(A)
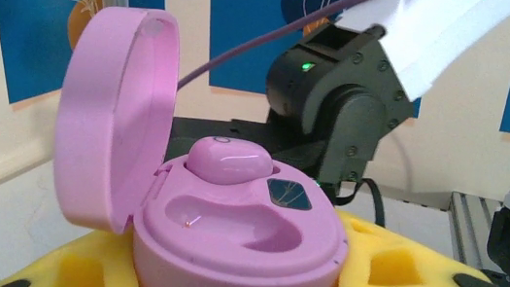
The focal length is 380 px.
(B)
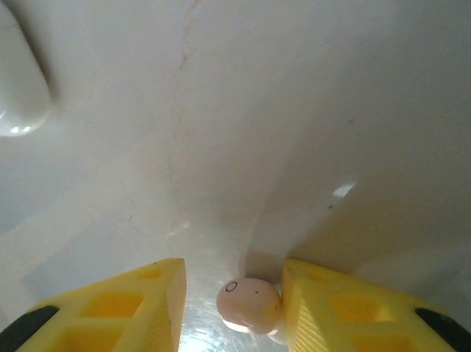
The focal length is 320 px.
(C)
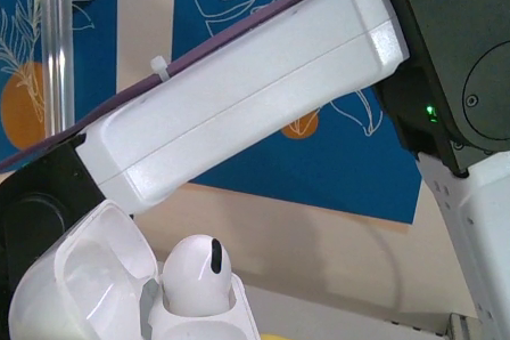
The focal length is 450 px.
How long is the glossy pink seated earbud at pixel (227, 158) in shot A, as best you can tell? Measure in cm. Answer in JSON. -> {"value_cm": 2.0}
